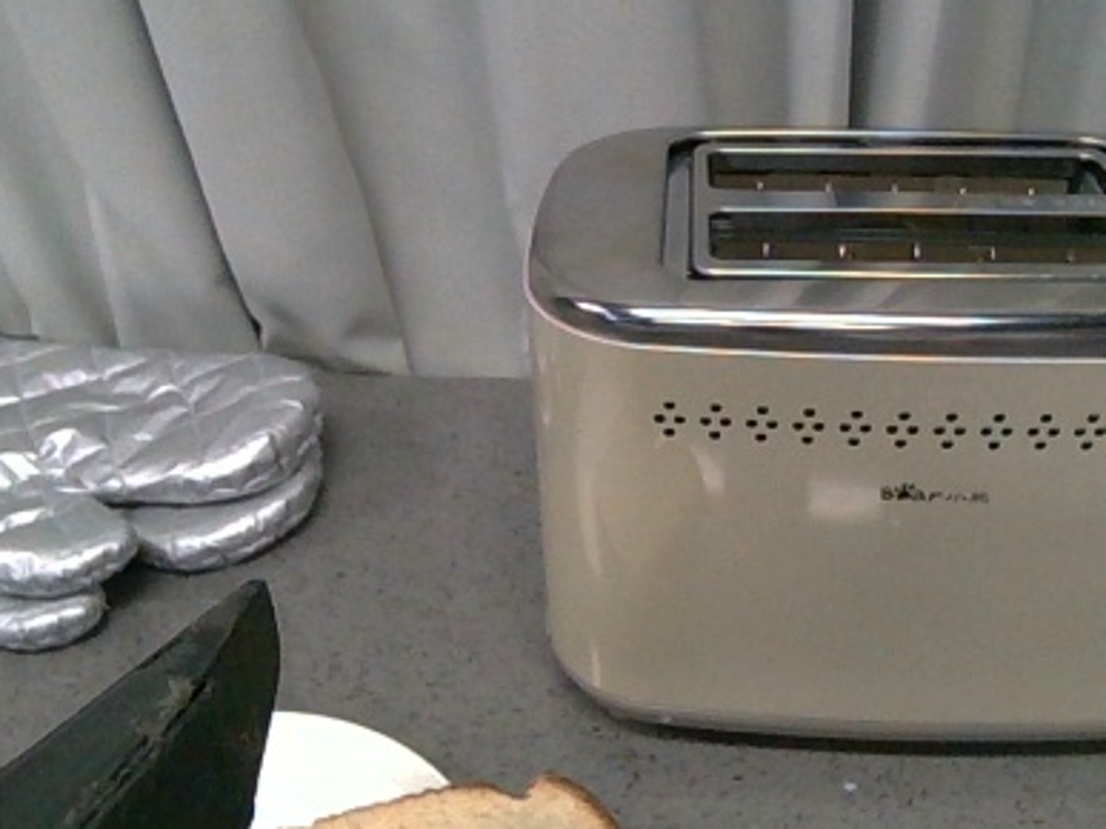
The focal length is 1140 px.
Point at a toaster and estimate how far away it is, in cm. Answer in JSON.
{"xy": [924, 427], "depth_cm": 32.5}
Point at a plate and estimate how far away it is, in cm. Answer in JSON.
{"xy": [327, 764], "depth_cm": 38.6}
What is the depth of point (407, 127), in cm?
58.3
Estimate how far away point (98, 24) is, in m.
0.516
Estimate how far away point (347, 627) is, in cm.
46.4
